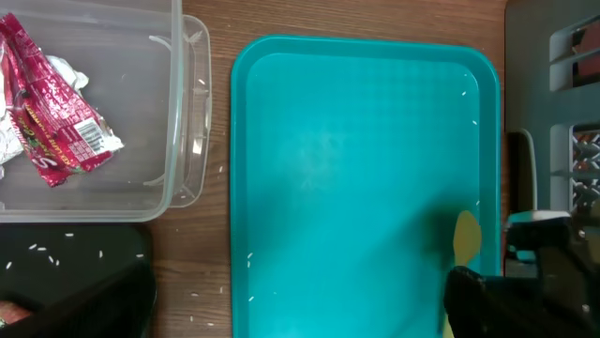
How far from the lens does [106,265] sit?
294 millimetres

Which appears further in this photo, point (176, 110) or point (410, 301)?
point (410, 301)

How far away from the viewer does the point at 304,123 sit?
32.6 centimetres

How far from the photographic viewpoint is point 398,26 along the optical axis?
0.346 m

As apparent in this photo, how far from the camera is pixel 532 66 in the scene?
0.339 metres

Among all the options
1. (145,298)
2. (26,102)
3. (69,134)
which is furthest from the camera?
(69,134)

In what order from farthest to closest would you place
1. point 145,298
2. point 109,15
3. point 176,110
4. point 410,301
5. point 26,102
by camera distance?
point 410,301 → point 109,15 → point 26,102 → point 176,110 → point 145,298

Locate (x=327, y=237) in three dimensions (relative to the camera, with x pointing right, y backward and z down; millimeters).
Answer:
(29, -331, 72)

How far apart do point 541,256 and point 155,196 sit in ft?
1.072

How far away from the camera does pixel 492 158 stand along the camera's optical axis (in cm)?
35.4

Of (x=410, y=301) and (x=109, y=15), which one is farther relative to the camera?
(x=410, y=301)

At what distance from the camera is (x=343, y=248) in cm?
33.4

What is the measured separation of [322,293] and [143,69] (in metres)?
0.296

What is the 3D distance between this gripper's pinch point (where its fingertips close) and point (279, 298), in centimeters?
25.0

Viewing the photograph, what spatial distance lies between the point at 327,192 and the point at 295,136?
0.225 feet

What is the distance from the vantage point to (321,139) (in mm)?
329

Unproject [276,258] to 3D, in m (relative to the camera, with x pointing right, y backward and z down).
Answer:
(-0.026, -0.321, 0.093)

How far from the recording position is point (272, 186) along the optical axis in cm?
32.0

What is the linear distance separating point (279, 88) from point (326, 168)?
0.098 meters

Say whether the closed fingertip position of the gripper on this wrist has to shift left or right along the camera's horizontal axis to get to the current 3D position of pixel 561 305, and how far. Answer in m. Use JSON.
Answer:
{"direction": "right", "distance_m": 0.159}

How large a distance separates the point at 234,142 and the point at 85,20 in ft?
0.603

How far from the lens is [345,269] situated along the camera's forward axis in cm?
33.4

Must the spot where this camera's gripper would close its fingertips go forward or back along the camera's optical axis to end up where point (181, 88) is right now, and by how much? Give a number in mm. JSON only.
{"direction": "forward", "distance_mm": 117}

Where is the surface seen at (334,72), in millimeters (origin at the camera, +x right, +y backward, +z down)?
(36, -331, -106)

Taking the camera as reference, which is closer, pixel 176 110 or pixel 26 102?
pixel 176 110

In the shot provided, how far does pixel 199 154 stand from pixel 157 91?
7.5 centimetres

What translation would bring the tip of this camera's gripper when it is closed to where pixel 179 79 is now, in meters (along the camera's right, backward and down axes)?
(-0.083, -0.115, -0.096)
